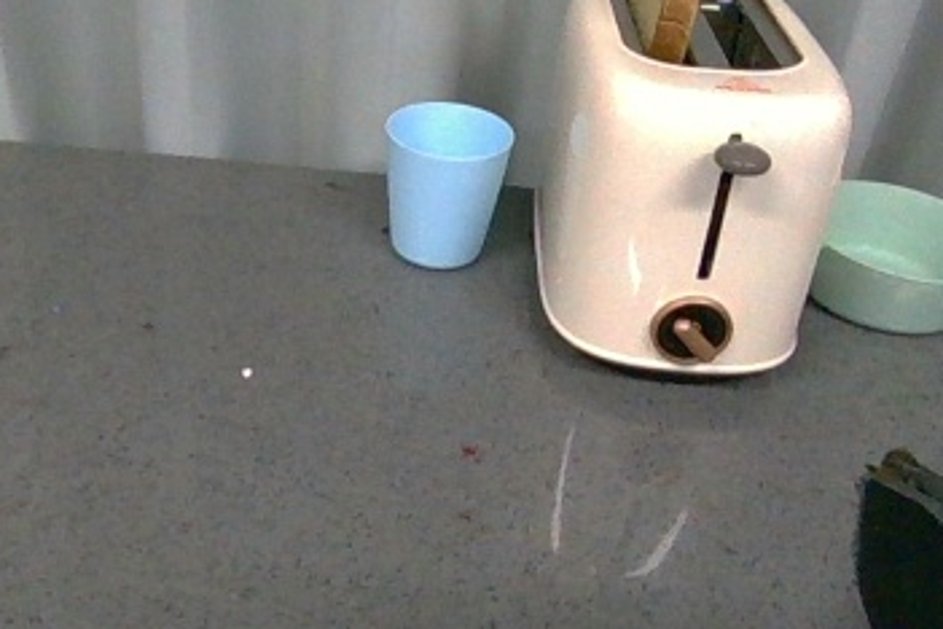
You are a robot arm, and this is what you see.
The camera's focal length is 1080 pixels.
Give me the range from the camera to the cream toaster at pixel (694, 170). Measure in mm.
495 millimeters from the camera.
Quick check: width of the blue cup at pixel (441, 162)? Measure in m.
About 0.065 meters.
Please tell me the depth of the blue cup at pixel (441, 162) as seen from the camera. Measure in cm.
About 61.2 centimeters.
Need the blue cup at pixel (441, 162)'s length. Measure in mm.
Maybe 105 millimeters.
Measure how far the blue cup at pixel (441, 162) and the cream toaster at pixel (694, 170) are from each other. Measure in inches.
Approximately 6.2 inches.
